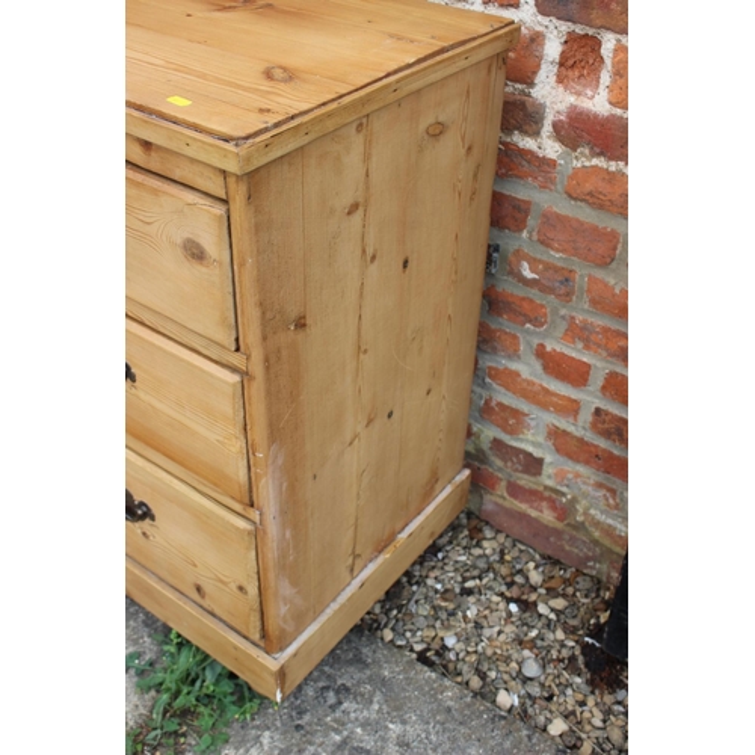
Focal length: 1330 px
Could you estimate how far the brick at (x=542, y=535) is from the camera?
a: 2.09 m
b: 1.23 m

a: 2.09 m

what is distance of pixel (x=322, y=157) to the camera
a: 0.65 m
b: 1.42 m

b: 1.42 m

What is the distance between the camera and the wooden side panel at (x=360, y=332)?
a: 0.85 m
b: 1.62 m
c: 5.92 m
d: 3.10 m

b: 1.62 m

Camera distance of pixel (x=278, y=265)?
a: 0.69 m
b: 1.43 m

b: 1.43 m

